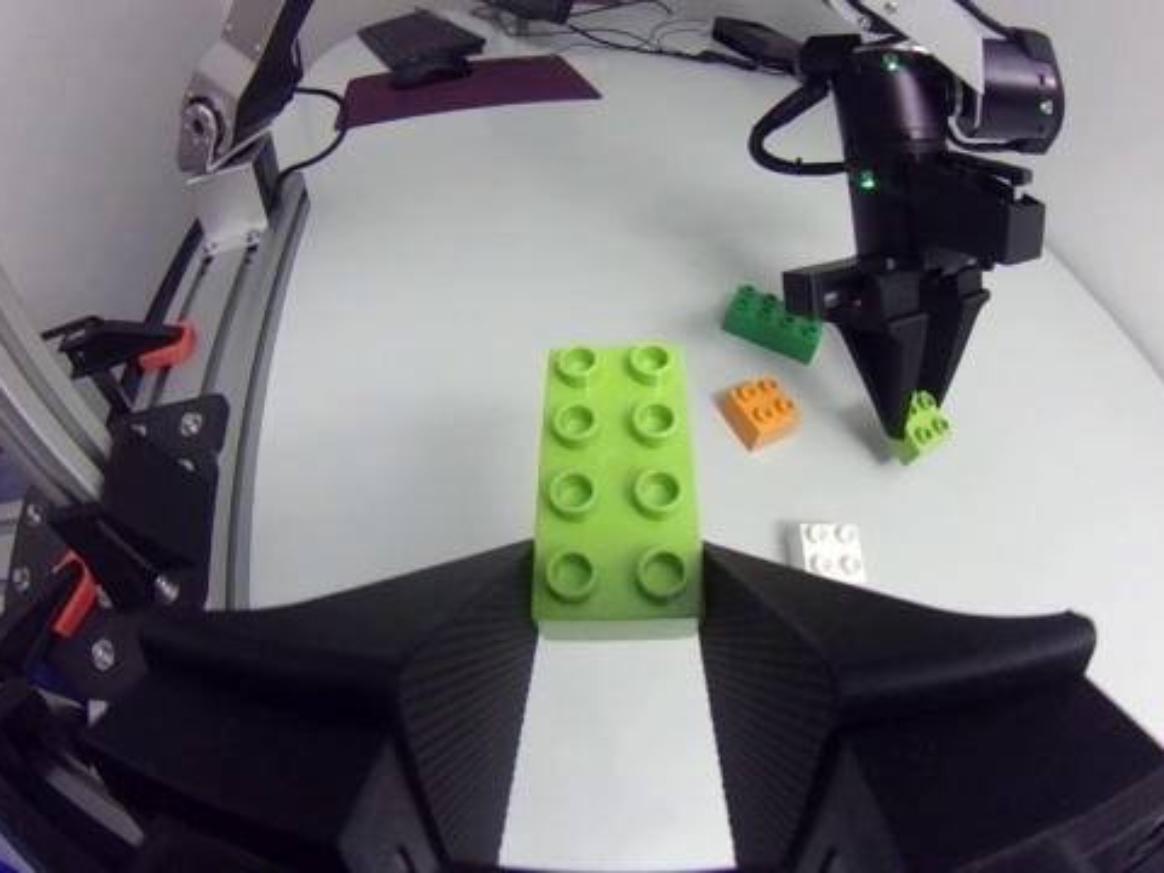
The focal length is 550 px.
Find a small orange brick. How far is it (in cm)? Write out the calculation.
Location: (757, 408)
Endpoints: (732, 425), (789, 397)
Apparent size = √((789 − 732)² + (425 − 397)²) = 64 px
Physical size ≈ 3.5 cm
Depth = focal length × physical size / apparent size = 550 × 3.5 / 64 = 30.1 cm
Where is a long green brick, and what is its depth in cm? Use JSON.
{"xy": [929, 432], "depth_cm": 27.5}
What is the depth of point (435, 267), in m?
0.378
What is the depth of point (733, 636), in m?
0.077
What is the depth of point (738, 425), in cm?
30.2
